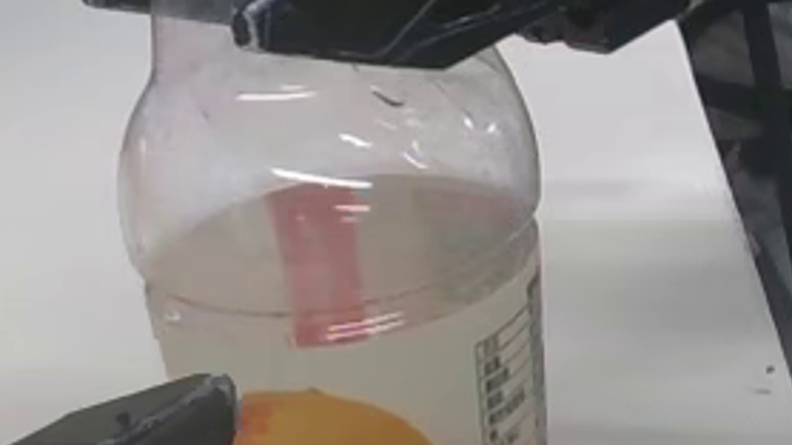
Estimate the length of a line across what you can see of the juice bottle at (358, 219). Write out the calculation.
True size ≈ 5.8 cm
Endpoints: (127, 229), (534, 212)
Size in pixels = √((534 - 127)² + (229 - 212)²) = 407 px
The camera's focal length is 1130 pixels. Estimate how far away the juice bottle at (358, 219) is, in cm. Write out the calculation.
Depth = focal length · true size / size in pixels = 1130 · 5.8 / 407 = 16.1 cm
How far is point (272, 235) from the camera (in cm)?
14.9
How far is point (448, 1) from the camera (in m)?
0.14
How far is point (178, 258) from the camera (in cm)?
15.5
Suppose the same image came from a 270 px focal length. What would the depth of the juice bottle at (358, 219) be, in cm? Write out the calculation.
Depth = focal length · true size / size in pixels = 270 · 5.8 / 407 = 3.8 cm
